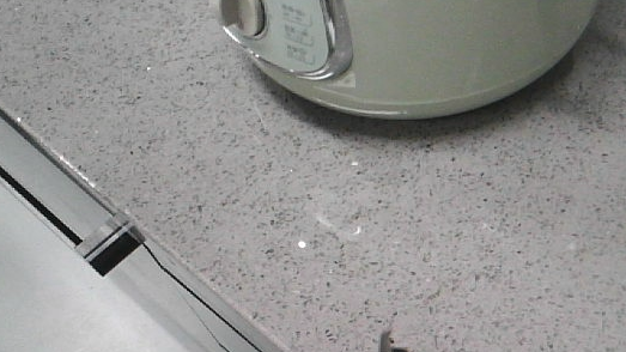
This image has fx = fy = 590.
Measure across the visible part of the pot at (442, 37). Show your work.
Real size ≈ 20.0 cm
Edge pixels: (234, 41), (576, 41)
Size in pixels = 576 - 234 = 342 px
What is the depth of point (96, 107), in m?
0.391
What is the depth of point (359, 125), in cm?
37.2
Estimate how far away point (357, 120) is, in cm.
37.3
